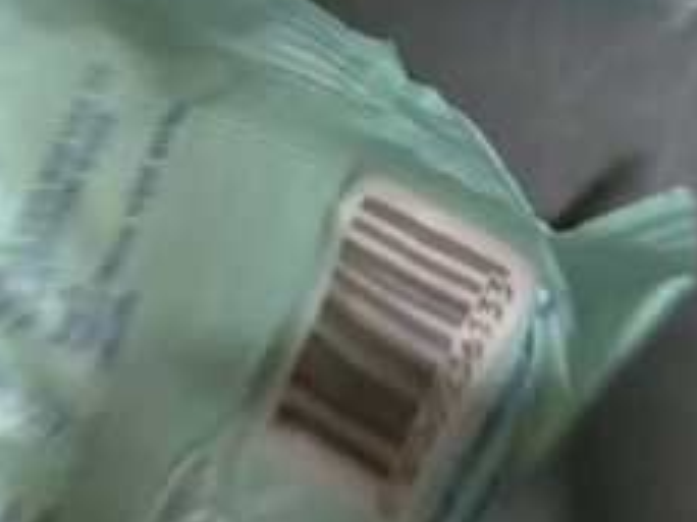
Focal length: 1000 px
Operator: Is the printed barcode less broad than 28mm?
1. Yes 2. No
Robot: 1
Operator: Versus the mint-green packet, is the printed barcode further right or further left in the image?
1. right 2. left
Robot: 1
